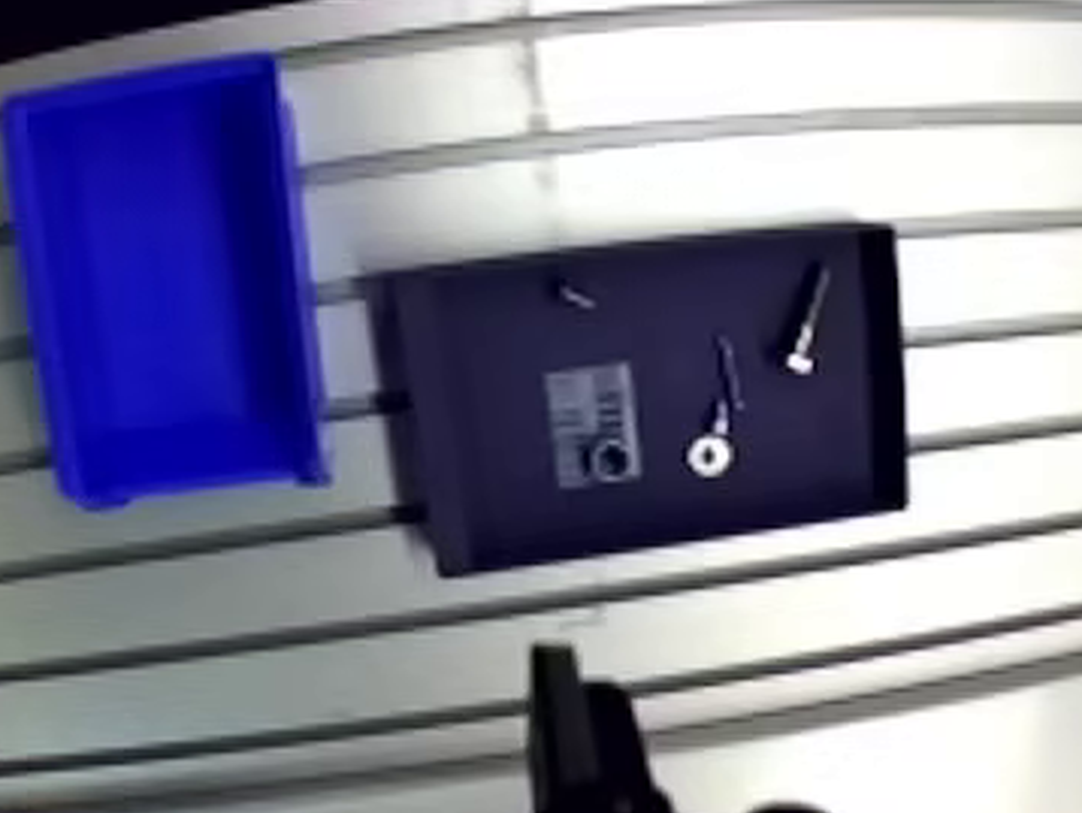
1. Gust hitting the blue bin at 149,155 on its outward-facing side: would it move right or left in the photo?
right
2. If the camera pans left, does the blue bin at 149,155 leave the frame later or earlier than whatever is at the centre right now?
later
